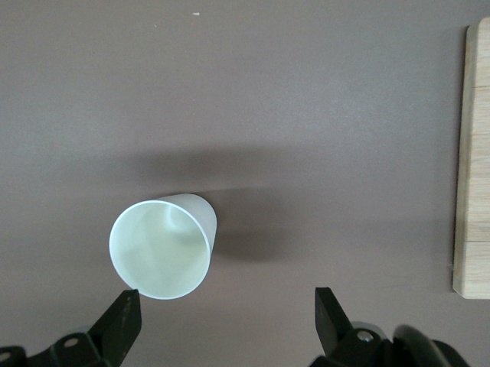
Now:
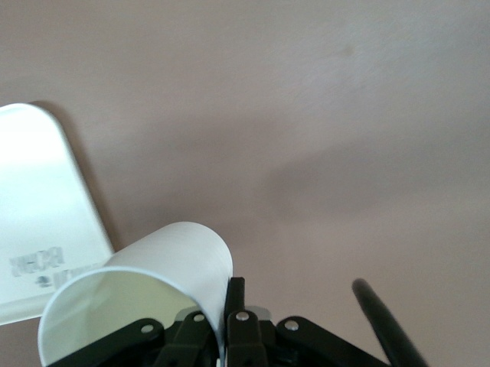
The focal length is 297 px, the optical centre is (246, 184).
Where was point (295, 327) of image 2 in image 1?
on the gripper
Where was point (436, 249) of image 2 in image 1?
[192, 313]
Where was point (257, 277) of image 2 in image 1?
[26, 299]
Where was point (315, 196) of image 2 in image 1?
[85, 232]
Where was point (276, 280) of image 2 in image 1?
[44, 306]
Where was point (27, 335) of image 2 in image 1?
out of view
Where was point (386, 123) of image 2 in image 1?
[152, 180]
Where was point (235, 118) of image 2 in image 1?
[22, 142]
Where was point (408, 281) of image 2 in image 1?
[166, 339]
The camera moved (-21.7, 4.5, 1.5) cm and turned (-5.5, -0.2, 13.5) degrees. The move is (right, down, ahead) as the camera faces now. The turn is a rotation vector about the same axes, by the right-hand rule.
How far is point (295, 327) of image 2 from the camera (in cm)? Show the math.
In image 1: it moves with the camera, so can't triangulate
Estimated depth ≈ 10.7 cm
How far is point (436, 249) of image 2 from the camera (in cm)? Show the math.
In image 1: (192, 313)
Lens distortion: small
Corrected for the turn = (192, 313) rotated by (5.5, 0.2, -13.5) degrees = (222, 289)
Parallax in x = 222 - 436 = -214 px
Pixels from centre = 222 - 246 = -24 px
Depth = (focal length * move right - pixels from centre * move ahead) / parallax = (297 * (-21.7) - (-24) * 1.5) / (-214) = (-6444.9 - (-36)) / (-214) = -6408.9 / (-214) = 29.9 cm
